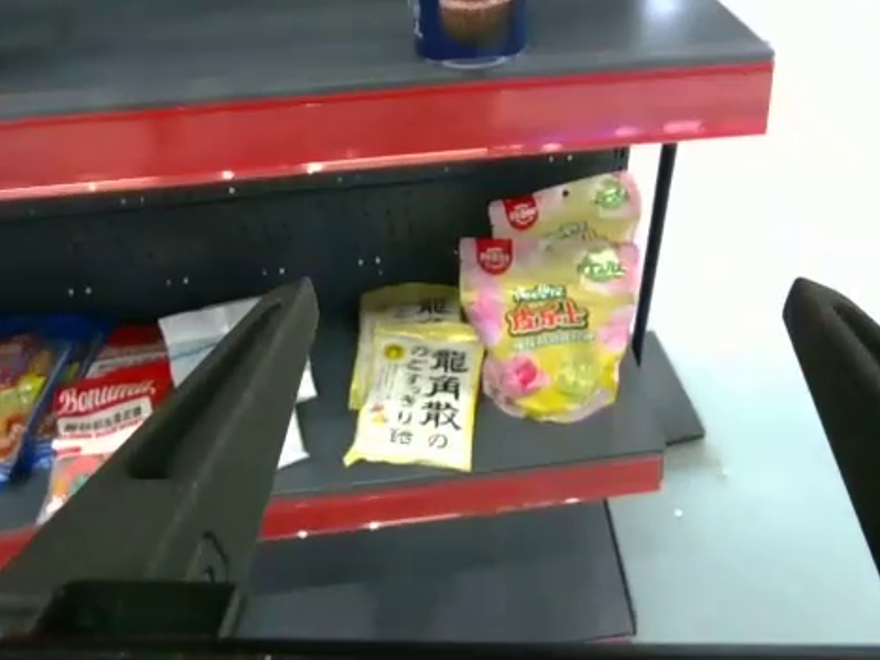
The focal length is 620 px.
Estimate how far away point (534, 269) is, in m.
0.596
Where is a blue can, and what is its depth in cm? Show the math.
Location: (471, 14)
Edge pixels: (416, 25), (525, 25)
Apparent size = 525 - 416 = 109 px
True size: about 5.8 cm
Distance from the camera = focal length * true size / apparent size = 620 * 5.8 / 109 = 33.0 cm
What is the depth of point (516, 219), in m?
0.636
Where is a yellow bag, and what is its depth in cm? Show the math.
Location: (416, 418)
Edge pixels: (367, 390), (475, 401)
Apparent size = sqrt((475 - 367)^2 + (401 - 390)^2) = 109 px
True size: about 12.2 cm
Distance from the camera = focal length * true size / apparent size = 620 * 12.2 / 109 = 69.4 cm
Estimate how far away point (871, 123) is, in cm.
208.6
